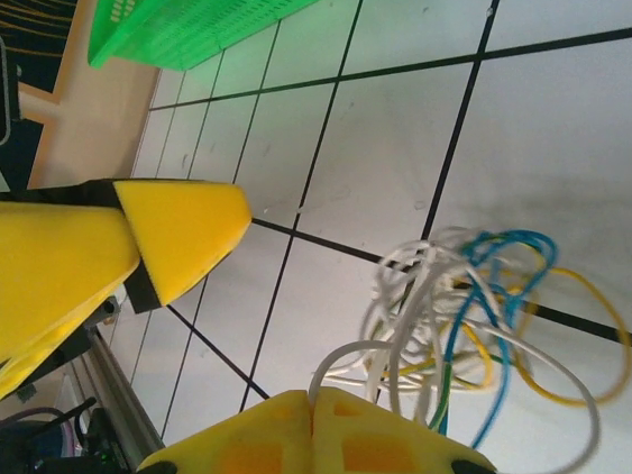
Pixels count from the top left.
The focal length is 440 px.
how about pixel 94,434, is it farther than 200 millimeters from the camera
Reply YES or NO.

YES

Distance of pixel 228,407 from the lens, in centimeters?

29.4 centimeters

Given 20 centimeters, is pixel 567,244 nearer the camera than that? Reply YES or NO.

YES

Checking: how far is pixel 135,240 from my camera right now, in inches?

4.0 inches

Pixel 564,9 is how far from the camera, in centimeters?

17.6 centimeters

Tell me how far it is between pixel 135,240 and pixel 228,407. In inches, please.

8.8 inches

